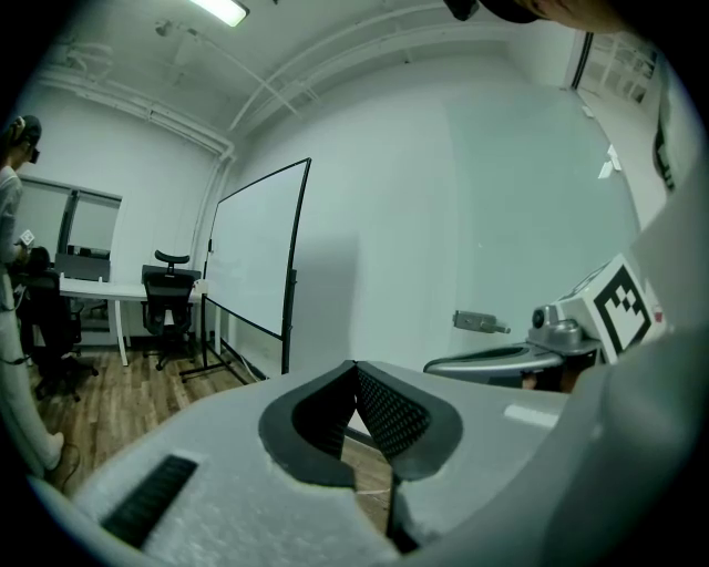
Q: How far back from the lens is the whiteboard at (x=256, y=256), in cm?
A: Looking through the camera, the whiteboard at (x=256, y=256) is about 83.2 cm away.
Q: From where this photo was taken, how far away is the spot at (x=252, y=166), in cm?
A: Seen from the camera, the spot at (x=252, y=166) lies at a depth of 203.9 cm.
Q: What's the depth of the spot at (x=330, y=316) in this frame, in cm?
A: The camera sees the spot at (x=330, y=316) at a depth of 109.3 cm.
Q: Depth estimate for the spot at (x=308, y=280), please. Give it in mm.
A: From where the picture was taken, the spot at (x=308, y=280) is about 1217 mm away.
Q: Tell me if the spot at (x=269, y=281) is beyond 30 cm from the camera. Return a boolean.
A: true
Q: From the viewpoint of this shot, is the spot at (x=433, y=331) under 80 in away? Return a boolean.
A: true
